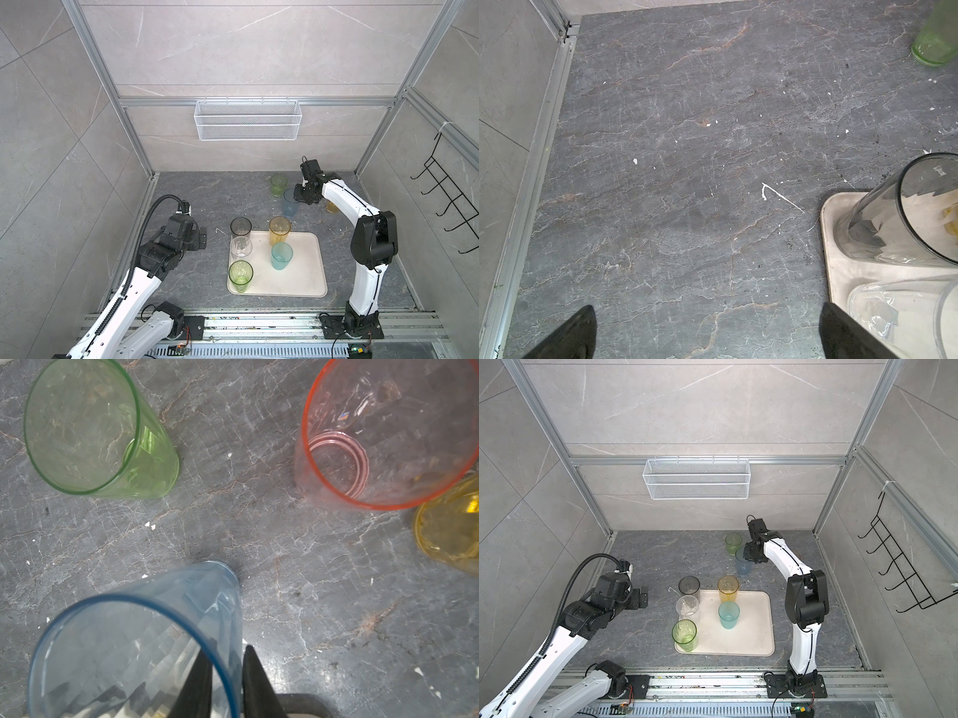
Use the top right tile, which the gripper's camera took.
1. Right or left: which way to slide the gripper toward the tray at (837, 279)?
Right, that's it.
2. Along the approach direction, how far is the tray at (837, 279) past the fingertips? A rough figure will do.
Estimated 14 centimetres.
